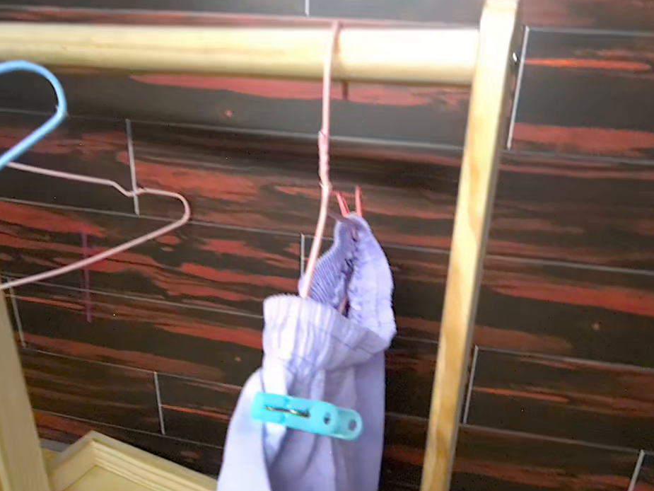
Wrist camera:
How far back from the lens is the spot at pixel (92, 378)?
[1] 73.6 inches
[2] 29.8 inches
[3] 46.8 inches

[2]

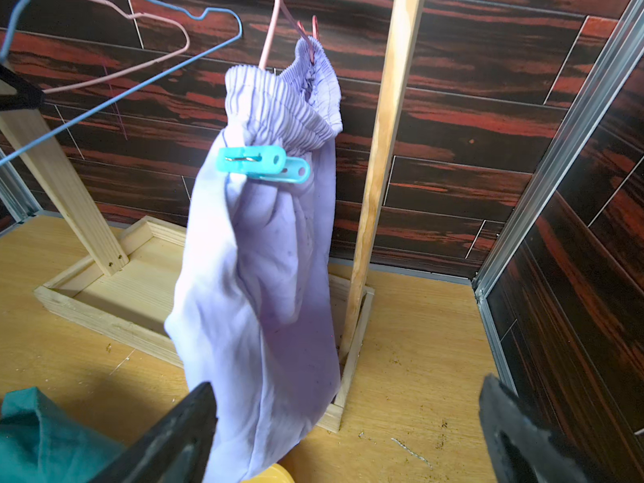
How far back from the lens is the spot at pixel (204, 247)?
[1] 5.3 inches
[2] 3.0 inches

[1]

